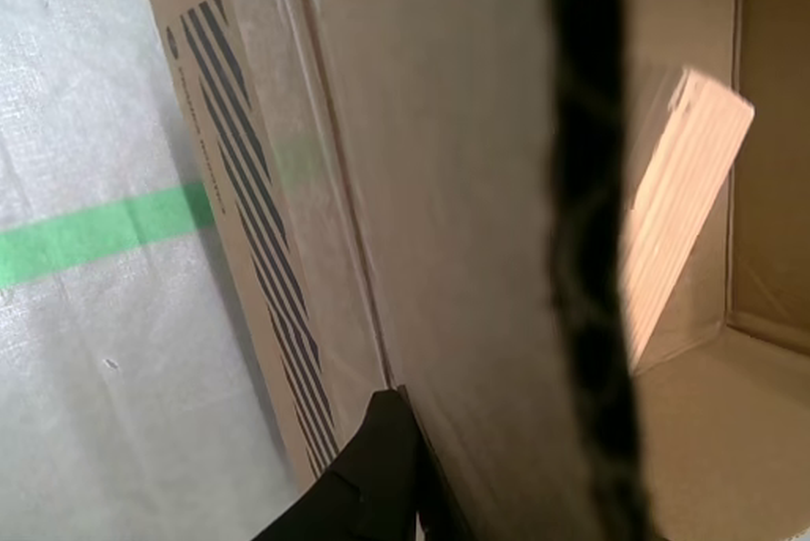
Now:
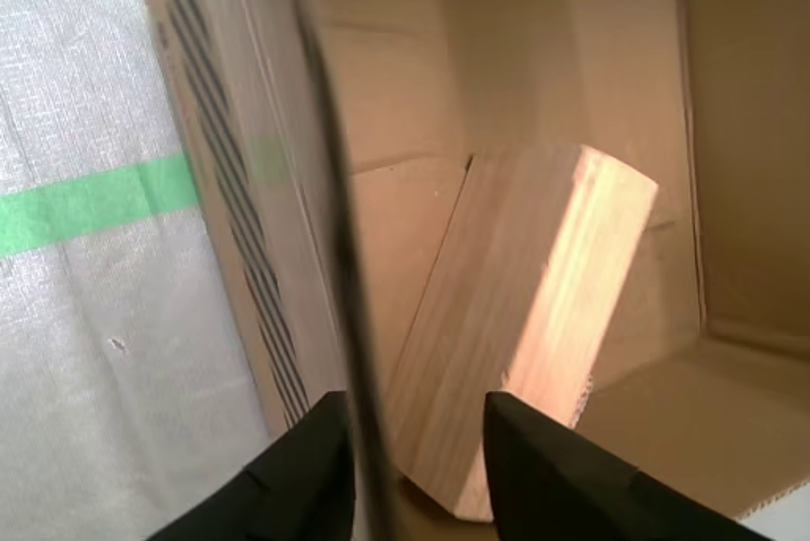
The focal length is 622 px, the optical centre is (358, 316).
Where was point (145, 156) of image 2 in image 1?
[133, 192]
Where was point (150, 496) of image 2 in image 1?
[143, 503]
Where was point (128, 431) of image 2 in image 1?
[122, 444]
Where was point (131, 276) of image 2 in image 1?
[122, 301]
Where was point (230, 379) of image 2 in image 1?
[215, 393]
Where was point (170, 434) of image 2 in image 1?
[161, 446]
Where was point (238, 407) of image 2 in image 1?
[223, 419]
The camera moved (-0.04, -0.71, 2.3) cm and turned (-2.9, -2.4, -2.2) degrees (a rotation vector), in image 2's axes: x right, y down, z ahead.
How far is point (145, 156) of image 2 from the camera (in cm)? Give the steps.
Same point in image 1: (133, 192)
Lens distortion: small
Corrected for the turn = (133, 192) rotated by (2.9, 2.4, 2.2) degrees = (165, 153)
Disparity in x = 165 − 145 = 20 px
Pixels from centre = 165 − 358 = -193 px
Depth = (focal length × move right − pixels from centre × move ahead) ÷ disparity = (622 × (-0.04) − (-193) × 2.3) ÷ 20 = (-24.88 − (-443.9)) ÷ 20 = 419.02 ÷ 20 = 21.0 cm
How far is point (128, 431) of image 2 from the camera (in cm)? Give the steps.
Same point in image 1: (122, 444)
Lens distortion: small
Corrected for the turn = (122, 444) rotated by (2.9, 2.4, 2.2) degrees = (149, 401)
Disparity in y = 401 − 431 = -30 px
Pixels from centre = 401 − 316 = 85 px
Depth = (focal length × move down − pixels from centre × move ahead) ÷ disparity = (622 × (-0.71) − 85 × 2.3) ÷ (-30) = (-441.62 − 195.5) ÷ (-30) = -637.12 ÷ (-30) = 21.2 cm
